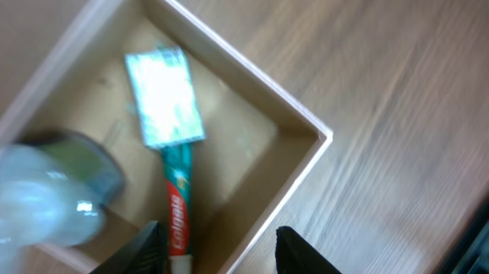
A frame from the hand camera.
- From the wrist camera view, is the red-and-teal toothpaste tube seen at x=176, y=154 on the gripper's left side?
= Yes.
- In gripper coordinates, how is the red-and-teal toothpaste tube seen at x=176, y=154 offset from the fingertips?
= Left 4.1 cm; down 6.1 cm; forward 16.6 cm.
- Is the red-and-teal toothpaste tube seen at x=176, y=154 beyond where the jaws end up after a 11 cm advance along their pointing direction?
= Yes.
